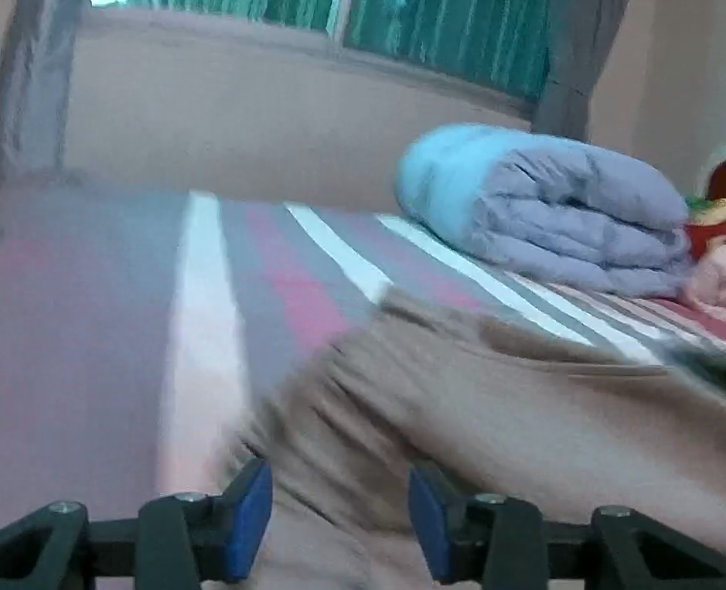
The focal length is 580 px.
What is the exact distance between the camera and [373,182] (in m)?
1.795

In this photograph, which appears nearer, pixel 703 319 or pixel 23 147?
pixel 703 319

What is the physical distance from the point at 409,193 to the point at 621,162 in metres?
0.476

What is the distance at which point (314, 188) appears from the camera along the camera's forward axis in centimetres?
174.0

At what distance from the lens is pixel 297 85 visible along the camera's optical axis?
64.56 inches

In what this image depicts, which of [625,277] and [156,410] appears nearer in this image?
[156,410]

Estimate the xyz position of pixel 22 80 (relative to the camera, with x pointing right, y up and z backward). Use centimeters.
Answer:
(-88.3, 58.2, -124.6)

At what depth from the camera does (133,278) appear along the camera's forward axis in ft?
1.918

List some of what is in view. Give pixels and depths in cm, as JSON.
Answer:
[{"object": "striped bed", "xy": [219, 308], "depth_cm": 55.5}, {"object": "folded blue-grey quilt", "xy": [560, 207], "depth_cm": 101.3}]

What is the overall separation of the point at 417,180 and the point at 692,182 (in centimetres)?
115.9

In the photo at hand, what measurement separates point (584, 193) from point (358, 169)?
900 millimetres

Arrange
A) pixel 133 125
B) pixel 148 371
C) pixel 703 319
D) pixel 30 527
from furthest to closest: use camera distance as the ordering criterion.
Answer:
1. pixel 133 125
2. pixel 703 319
3. pixel 148 371
4. pixel 30 527

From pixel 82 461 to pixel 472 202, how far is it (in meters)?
0.814

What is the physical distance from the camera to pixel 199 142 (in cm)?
159.0

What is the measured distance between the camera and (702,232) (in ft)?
3.574

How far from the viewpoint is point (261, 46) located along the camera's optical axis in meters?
1.578

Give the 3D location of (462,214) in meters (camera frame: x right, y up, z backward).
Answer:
(0.176, 0.143, -0.999)

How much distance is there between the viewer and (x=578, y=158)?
98.4cm
